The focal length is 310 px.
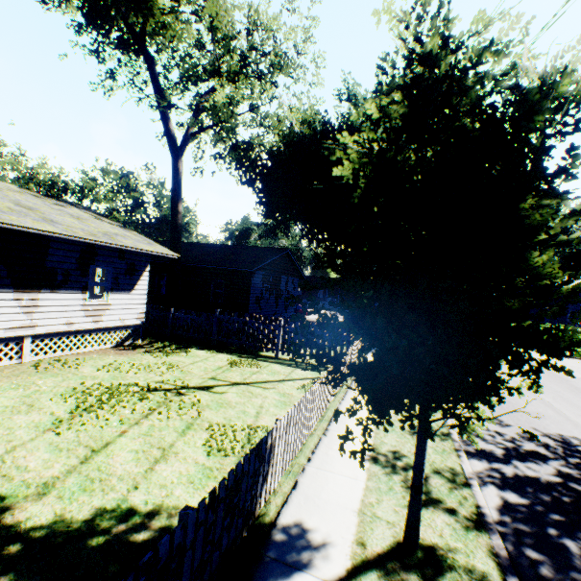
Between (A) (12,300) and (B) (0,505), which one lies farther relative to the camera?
(A) (12,300)

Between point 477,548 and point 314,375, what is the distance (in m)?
8.73

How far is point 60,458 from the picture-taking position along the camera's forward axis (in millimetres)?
5698

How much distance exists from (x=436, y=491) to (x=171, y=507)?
15.3ft

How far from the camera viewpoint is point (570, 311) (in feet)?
155

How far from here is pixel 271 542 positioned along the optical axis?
13.6 ft

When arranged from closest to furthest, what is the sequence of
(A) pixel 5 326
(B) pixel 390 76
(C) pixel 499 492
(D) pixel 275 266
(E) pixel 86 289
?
(B) pixel 390 76
(C) pixel 499 492
(A) pixel 5 326
(E) pixel 86 289
(D) pixel 275 266

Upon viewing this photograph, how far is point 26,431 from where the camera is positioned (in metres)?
6.48

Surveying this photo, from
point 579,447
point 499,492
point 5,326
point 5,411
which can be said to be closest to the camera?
point 499,492

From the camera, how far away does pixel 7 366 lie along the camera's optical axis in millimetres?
10263

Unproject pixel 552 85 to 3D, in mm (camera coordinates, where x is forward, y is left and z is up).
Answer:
(2790, -2392, 1858)

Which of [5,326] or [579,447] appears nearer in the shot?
[579,447]

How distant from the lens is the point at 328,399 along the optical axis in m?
9.49

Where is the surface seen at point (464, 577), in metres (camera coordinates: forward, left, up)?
(3.86, -2.25, -3.72)

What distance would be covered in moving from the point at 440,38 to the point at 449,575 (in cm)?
673

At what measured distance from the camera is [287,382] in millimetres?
11510

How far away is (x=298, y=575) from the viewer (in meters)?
3.70

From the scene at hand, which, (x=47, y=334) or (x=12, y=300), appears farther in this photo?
(x=47, y=334)

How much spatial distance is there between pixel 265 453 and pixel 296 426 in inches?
61.4

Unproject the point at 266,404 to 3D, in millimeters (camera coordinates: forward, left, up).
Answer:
(9185, 708, -3450)

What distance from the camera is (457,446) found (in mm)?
7499

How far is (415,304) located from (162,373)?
9.88 m

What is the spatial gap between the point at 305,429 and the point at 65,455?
15.6 ft
